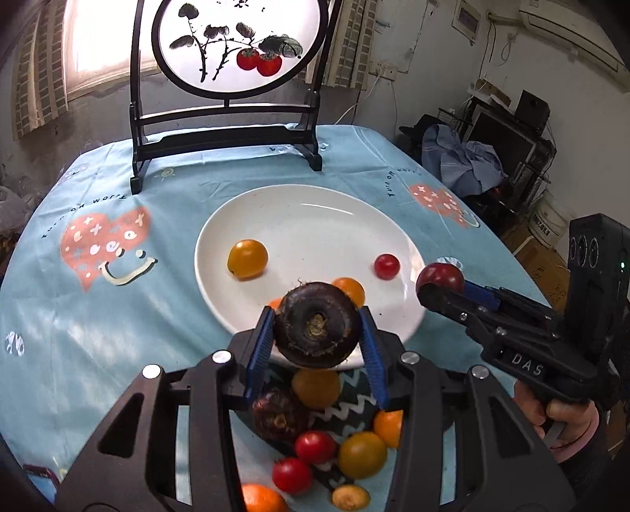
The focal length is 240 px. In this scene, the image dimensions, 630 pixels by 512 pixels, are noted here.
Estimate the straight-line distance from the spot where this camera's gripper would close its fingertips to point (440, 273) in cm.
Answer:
9.5

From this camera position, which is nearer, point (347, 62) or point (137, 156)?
point (137, 156)

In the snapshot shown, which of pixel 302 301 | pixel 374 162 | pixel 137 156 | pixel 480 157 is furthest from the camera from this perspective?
pixel 480 157

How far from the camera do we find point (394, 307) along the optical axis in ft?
0.82

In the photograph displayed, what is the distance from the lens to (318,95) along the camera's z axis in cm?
40.5

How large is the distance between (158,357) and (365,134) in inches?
27.55

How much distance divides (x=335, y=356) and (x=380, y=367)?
0.106ft

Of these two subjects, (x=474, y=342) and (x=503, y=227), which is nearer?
(x=474, y=342)

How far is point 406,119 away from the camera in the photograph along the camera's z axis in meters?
1.22

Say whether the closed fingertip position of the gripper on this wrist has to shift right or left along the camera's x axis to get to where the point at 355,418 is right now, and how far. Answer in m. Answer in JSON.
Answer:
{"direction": "right", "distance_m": 0.035}

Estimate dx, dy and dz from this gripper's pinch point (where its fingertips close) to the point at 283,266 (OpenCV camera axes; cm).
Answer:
(-3.5, -1.6, 13.6)

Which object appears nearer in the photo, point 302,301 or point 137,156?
point 302,301

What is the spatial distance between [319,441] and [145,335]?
0.587ft

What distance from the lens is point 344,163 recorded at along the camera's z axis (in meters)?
0.49

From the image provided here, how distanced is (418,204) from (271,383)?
0.38 m

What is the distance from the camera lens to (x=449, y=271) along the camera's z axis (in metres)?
0.15

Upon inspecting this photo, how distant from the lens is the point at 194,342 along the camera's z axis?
185mm

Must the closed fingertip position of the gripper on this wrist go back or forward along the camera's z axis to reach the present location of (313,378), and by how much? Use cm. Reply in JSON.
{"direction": "forward", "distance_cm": 3.7}

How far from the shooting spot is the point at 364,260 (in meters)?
0.30

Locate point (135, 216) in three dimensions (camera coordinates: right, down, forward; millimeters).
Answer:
(-255, -48, 273)

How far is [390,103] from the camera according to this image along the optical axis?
1116mm

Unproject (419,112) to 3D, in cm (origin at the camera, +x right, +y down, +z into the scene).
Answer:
(63.3, -83.0, 119.1)

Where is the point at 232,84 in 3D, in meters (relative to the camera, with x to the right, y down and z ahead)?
(-0.145, -0.289, 0.334)

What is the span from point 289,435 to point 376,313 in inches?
5.90

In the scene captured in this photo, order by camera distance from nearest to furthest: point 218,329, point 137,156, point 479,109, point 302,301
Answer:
point 302,301, point 218,329, point 137,156, point 479,109

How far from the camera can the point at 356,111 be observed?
107.5 cm

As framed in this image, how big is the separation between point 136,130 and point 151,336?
0.34 metres
